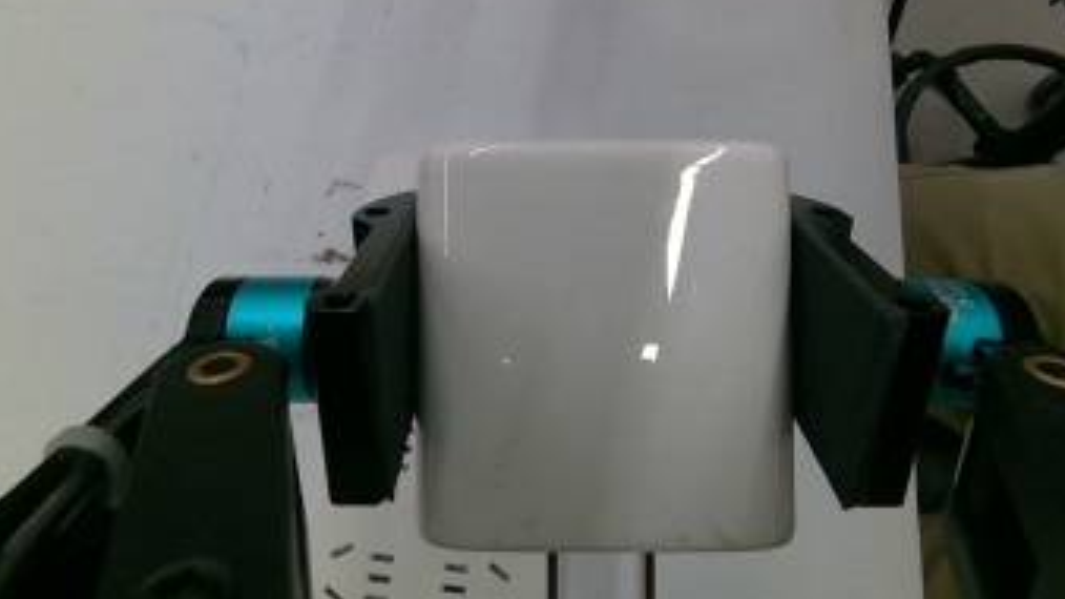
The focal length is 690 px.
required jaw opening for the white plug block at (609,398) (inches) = 1.8
